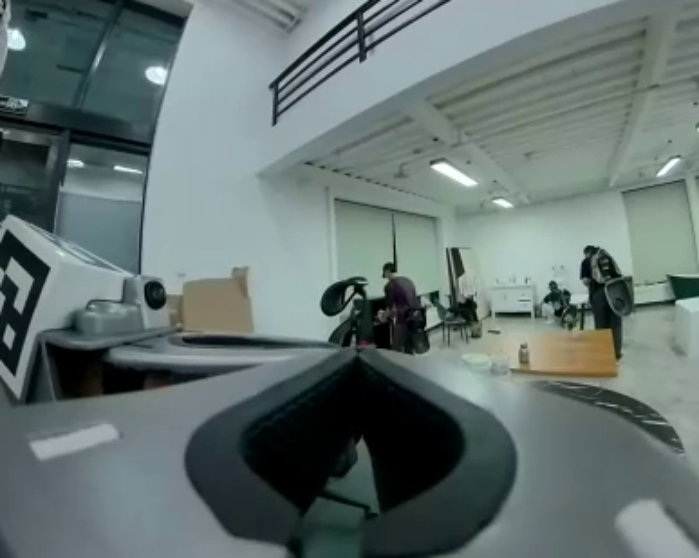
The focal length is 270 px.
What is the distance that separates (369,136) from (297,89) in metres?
1.093

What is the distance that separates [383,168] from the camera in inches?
153.16

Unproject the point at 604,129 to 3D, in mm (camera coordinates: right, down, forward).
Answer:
(3189, -1695, 2227)

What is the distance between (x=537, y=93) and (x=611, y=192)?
4715mm

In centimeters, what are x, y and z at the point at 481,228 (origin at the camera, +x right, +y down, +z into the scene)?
(340.6, -121.3, 647.6)

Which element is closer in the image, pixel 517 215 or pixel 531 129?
pixel 531 129

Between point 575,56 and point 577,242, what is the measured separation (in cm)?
512.1

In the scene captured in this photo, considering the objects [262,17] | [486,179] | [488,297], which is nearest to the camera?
[262,17]

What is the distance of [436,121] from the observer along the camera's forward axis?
88.50 inches

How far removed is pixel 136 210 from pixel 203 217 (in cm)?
73.7

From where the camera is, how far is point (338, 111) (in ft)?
6.599

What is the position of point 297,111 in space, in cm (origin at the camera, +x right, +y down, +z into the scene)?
(-57.4, -171.4, 245.2)

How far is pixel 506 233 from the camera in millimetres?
6071

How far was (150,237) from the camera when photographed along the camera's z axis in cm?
242.4

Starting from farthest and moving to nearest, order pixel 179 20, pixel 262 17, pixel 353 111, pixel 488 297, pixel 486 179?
1. pixel 488 297
2. pixel 486 179
3. pixel 262 17
4. pixel 179 20
5. pixel 353 111

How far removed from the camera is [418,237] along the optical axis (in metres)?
6.099

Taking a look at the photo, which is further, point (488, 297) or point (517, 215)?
point (488, 297)

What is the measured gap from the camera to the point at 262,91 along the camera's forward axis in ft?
10.141

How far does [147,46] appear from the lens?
7.119 feet

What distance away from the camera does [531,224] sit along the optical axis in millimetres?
5617

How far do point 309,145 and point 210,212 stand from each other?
4.496ft

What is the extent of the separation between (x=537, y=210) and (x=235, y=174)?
6.367m

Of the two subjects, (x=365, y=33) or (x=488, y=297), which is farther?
(x=488, y=297)
